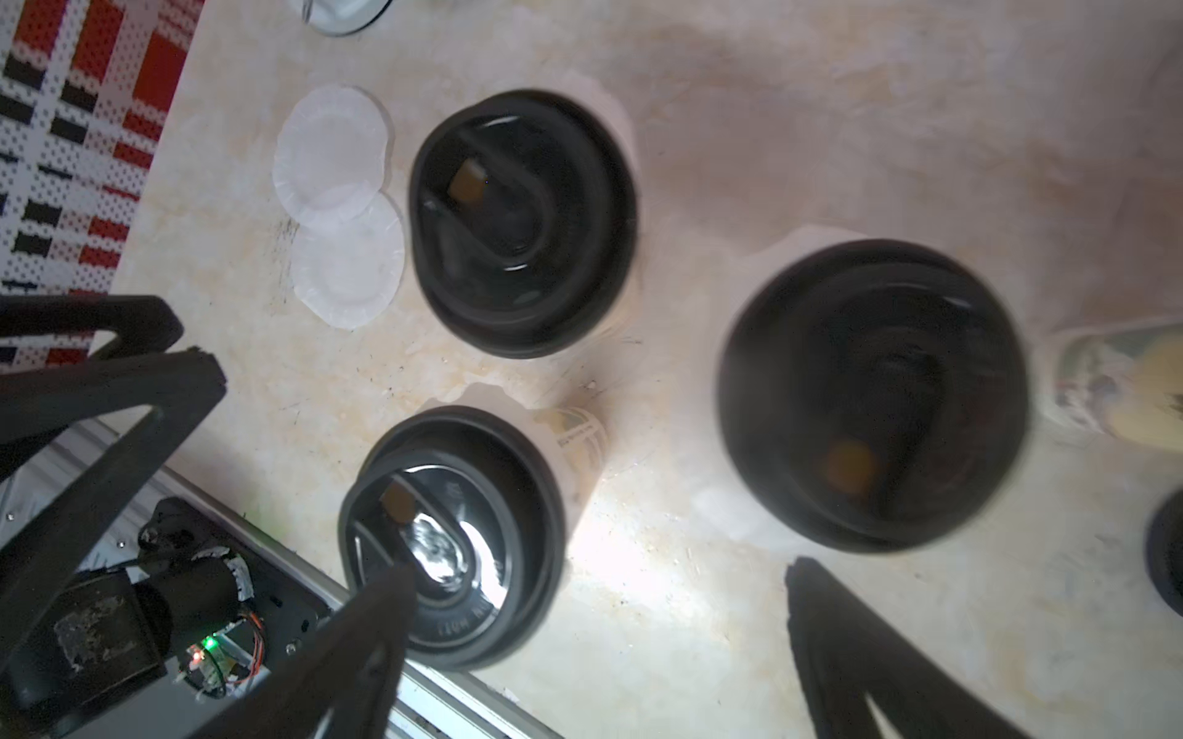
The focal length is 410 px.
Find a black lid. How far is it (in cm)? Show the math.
Position in the image: (524, 198)
Edges: (411, 232), (636, 215)
Apparent size = sqrt((636 - 411)^2 + (232 - 215)^2) = 226 px
Real size ≈ 7.8 cm
Depth = focal length * real size / apparent size = 410 * 7.8 / 226 = 14.2 cm
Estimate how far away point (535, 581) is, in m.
0.143
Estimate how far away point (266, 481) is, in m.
0.380
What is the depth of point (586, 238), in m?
0.136
